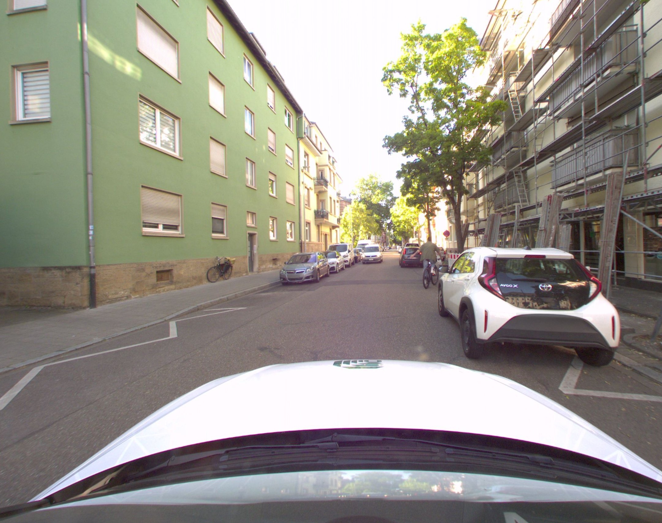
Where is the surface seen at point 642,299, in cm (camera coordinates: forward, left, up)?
(654, -739, -90)

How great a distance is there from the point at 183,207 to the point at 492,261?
11.6 meters

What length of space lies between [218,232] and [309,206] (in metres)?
15.5

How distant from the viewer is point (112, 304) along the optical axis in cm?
898

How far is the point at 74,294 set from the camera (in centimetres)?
850

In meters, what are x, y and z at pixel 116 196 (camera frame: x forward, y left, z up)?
(9.24, 6.31, 1.91)

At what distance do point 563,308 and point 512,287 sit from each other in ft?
2.01

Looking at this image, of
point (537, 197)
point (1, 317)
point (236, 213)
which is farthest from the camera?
point (236, 213)

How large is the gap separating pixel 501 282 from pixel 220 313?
6655 millimetres

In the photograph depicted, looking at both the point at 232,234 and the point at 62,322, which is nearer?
the point at 62,322

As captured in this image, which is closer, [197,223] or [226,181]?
[197,223]

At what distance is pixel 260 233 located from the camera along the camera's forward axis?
1856cm

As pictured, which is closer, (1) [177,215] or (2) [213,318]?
(2) [213,318]

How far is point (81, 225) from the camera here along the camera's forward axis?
8406 millimetres

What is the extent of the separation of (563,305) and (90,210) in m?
10.6

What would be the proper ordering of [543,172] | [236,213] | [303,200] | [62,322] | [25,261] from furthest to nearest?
[303,200] > [236,213] > [543,172] > [25,261] > [62,322]

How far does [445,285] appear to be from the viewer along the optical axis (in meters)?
5.63

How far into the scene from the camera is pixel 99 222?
28.8 ft

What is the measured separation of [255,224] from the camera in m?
18.1

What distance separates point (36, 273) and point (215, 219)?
6.64 m

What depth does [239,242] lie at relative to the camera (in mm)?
16168

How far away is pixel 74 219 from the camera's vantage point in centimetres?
845

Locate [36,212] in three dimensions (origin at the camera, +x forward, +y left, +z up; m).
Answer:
(8.66, 7.94, 1.34)
